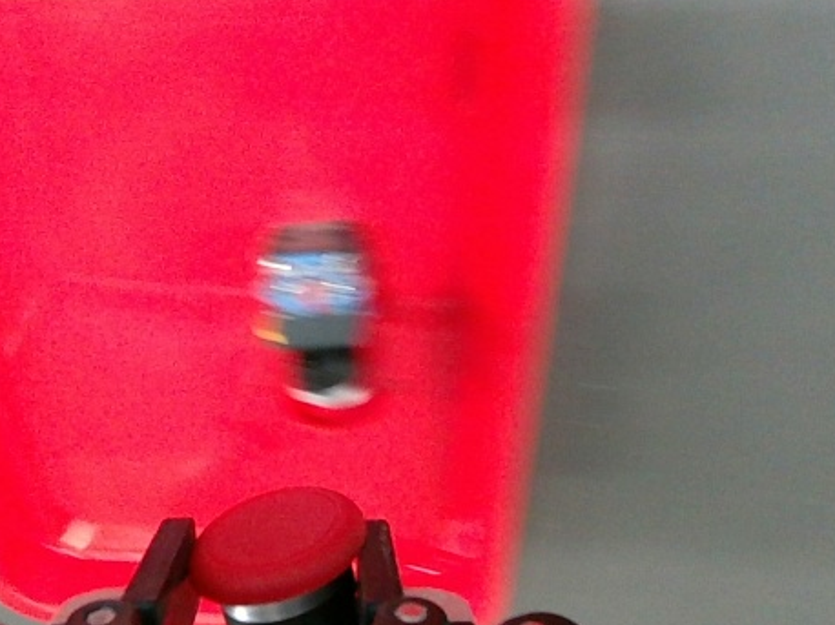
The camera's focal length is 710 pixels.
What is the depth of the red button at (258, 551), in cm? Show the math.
Real size ≈ 3.7 cm
Opposite edges: (192, 568), (367, 524)
Apparent size = √((367 - 192)² + (568 - 524)²) = 180 px
Depth = focal length · real size / apparent size = 710 · 3.7 / 180 = 14.6 cm
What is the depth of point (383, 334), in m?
0.29
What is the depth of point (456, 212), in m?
0.26
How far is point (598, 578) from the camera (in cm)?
36.7
